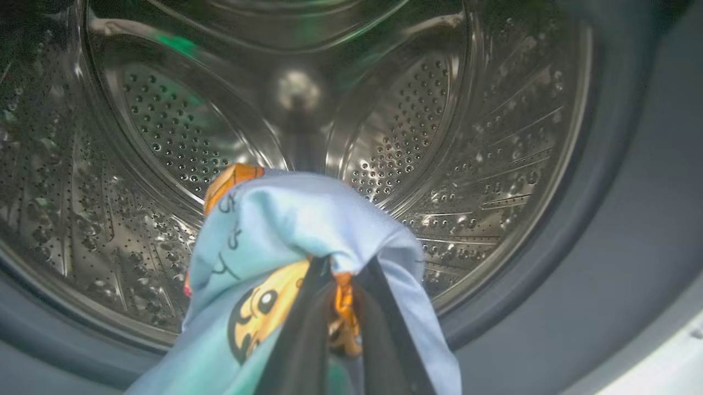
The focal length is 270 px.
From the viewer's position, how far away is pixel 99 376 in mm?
141

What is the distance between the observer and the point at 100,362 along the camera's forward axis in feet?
0.492

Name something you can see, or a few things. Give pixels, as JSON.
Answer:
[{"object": "blue garment", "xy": [286, 219]}, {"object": "steel drum", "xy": [165, 126]}]

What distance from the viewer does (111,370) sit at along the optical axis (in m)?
0.151

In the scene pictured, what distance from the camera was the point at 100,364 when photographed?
14.8cm
